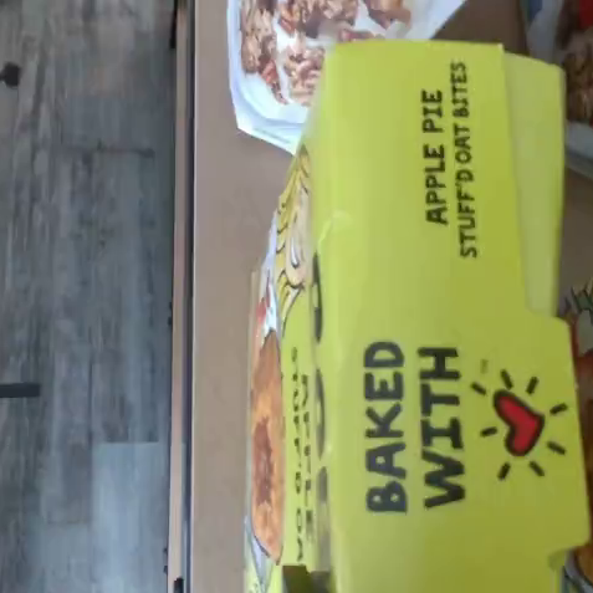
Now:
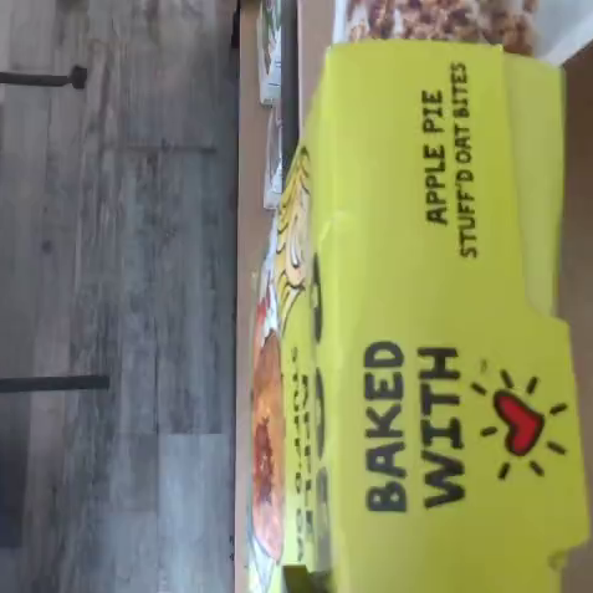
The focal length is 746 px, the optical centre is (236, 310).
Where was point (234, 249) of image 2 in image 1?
[172, 253]
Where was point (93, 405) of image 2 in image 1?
[23, 414]
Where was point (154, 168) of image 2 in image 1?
[90, 169]
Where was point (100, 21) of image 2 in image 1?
[34, 19]
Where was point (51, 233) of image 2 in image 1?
out of view
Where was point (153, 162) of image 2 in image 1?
[88, 163]
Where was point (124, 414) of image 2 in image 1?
[56, 423]
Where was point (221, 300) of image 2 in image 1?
[158, 304]
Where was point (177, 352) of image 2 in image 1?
[112, 358]
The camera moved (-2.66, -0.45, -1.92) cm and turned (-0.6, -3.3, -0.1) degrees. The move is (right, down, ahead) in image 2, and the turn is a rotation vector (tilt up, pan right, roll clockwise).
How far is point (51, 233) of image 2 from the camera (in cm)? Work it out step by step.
Same point in image 1: out of view, so can't triangulate
Depth ≈ 107.9 cm
